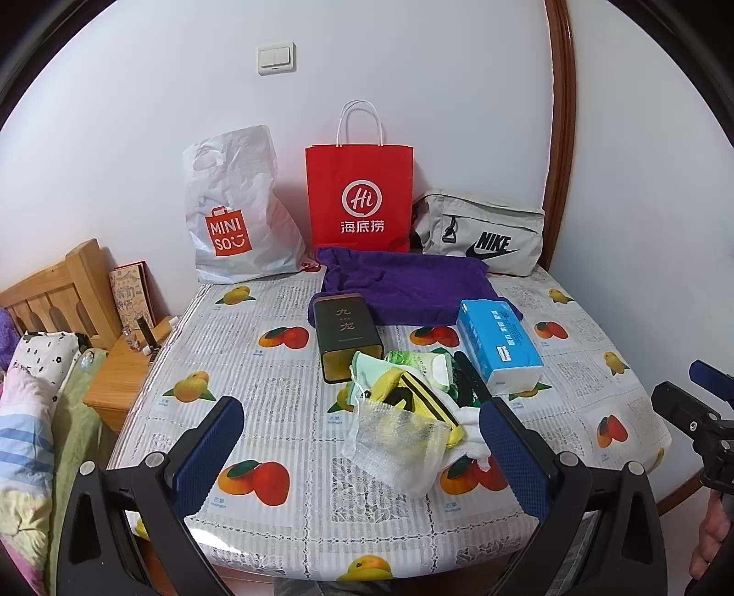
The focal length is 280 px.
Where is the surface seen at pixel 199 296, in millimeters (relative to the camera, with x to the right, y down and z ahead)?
(-358, -47, 547)

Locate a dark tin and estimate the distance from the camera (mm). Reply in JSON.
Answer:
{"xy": [347, 333], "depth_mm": 366}

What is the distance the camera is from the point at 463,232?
23.74 inches

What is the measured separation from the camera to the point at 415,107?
548 millimetres

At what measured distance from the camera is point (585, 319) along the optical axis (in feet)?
1.638

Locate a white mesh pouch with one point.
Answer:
[399, 447]

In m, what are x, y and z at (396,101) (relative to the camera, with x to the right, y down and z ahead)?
(0.084, -0.530, 0.536)

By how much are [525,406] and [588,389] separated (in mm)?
145

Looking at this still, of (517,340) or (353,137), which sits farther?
(353,137)

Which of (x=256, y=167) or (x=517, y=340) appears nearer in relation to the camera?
(x=517, y=340)

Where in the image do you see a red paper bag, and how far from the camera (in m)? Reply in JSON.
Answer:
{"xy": [360, 197], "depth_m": 0.569}

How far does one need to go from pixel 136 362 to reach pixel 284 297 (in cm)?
51.7

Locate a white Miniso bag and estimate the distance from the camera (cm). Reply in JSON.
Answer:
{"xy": [234, 211], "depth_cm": 46.3}

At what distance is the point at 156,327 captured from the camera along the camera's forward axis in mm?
741

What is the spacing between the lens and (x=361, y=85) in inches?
19.80

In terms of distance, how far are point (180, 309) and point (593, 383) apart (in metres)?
1.104

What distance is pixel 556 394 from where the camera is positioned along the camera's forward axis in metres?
0.344

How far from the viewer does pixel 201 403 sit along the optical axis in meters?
0.334

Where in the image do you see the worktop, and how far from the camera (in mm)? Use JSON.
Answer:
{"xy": [285, 413], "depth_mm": 334}

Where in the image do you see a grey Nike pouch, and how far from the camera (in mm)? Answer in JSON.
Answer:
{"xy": [482, 236], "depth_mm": 598}

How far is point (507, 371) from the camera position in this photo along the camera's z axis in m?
0.326

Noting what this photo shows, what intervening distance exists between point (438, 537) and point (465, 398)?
178mm

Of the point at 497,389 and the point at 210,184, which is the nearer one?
the point at 497,389
